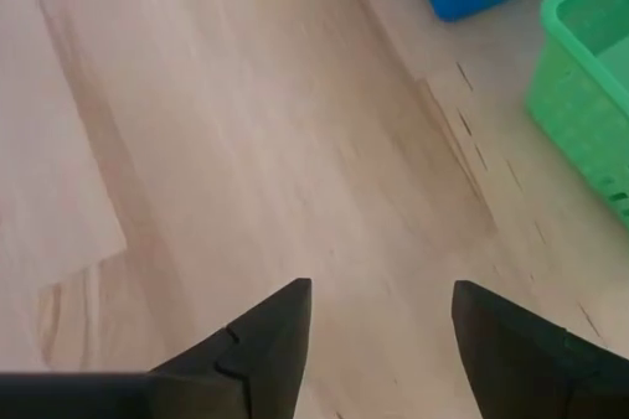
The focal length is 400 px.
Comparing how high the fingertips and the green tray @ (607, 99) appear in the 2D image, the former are lower.
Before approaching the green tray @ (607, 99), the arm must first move 6 centimeters right and 5 centimeters up.
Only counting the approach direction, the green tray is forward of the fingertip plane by 2 centimeters.
